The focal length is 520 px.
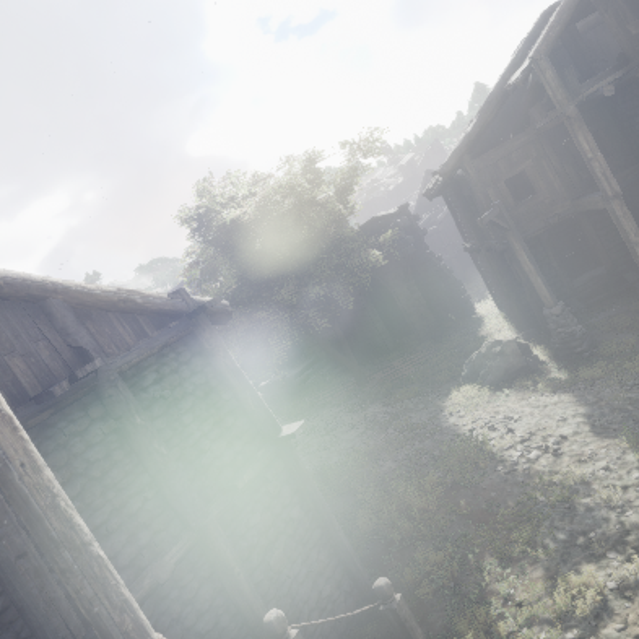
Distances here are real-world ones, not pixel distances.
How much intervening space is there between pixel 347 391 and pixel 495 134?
41.5 ft

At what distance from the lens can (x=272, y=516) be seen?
949 cm

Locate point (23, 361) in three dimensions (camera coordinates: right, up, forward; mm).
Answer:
(-4313, -616, 7160)

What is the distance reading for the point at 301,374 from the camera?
95.4ft

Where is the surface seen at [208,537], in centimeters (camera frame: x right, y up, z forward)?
(-177, -339, 819)

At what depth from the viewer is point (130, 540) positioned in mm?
7399

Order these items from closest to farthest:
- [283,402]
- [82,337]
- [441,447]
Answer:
[82,337]
[441,447]
[283,402]

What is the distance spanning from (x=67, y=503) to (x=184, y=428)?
3962 mm

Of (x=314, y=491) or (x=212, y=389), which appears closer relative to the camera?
(x=212, y=389)

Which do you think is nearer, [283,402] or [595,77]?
[595,77]

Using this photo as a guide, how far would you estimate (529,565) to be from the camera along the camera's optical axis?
971 centimetres

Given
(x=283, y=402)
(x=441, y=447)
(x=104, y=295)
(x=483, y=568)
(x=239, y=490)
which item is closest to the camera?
(x=104, y=295)

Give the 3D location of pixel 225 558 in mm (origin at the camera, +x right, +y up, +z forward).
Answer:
(-1527, -3738, 8266)

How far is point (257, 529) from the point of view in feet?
30.0

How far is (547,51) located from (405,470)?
40.0 feet

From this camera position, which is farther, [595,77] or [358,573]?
[595,77]

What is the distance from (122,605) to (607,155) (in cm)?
1880

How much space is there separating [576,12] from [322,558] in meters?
16.7

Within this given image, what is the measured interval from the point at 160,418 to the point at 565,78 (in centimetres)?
1442

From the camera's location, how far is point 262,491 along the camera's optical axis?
9.55 m

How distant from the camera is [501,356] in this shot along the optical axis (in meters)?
16.9

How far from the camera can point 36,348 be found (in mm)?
7375

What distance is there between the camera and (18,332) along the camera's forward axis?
286 inches
